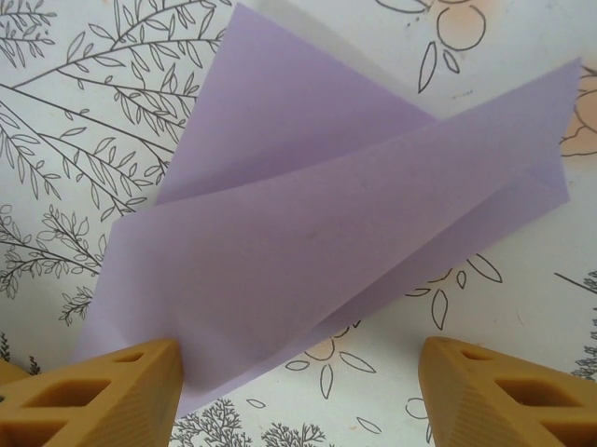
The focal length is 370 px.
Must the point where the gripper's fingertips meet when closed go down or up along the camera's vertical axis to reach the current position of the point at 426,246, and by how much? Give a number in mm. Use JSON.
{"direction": "up", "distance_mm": 29}

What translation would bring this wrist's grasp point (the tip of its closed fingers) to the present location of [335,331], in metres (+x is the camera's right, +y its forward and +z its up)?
(0.009, 0.004, 0.005)

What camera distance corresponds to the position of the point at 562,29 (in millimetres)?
72

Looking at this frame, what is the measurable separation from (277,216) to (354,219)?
18 millimetres

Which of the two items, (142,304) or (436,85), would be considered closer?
(436,85)

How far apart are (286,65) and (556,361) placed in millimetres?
94

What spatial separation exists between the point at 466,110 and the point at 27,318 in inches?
5.72

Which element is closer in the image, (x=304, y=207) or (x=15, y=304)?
(x=304, y=207)

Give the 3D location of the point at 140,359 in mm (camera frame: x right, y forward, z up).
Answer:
(-34, 79, -30)

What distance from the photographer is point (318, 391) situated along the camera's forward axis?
103 millimetres

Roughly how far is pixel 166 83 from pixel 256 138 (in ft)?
0.092

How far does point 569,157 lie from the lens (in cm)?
7.6

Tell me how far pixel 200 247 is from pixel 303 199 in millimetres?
30

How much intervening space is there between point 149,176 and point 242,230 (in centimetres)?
3.1

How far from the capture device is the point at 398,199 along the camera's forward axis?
8.1 centimetres

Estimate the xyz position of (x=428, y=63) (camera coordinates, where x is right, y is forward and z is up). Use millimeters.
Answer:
(28, 78, 34)

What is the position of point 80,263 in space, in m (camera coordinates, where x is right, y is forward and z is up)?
(-0.067, 0.111, -0.012)

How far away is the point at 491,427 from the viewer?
6.3 centimetres

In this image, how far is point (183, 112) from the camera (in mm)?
93

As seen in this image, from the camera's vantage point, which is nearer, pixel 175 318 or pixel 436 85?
pixel 436 85

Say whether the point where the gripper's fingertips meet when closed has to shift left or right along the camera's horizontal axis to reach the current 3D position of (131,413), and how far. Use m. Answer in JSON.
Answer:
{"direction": "left", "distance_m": 0.032}

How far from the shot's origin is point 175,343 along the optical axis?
91 millimetres

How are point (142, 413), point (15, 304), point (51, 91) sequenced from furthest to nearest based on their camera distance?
point (15, 304)
point (51, 91)
point (142, 413)

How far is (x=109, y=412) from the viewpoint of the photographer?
2.41 inches

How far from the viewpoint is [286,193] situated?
8.7 cm

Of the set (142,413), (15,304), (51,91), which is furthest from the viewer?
(15,304)

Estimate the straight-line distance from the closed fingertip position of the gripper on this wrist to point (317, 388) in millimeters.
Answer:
16
